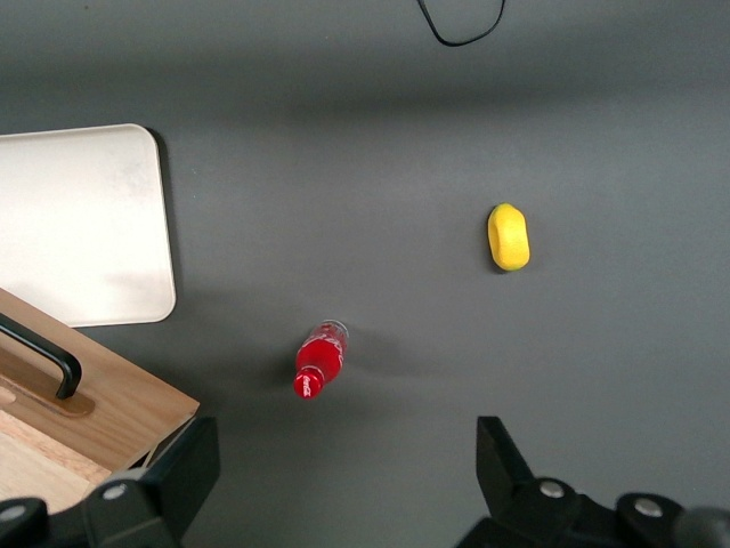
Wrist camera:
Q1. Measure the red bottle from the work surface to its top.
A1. 8in

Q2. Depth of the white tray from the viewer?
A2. 24in

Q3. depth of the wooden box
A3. 12in

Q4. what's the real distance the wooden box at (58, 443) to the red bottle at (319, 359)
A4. 9in

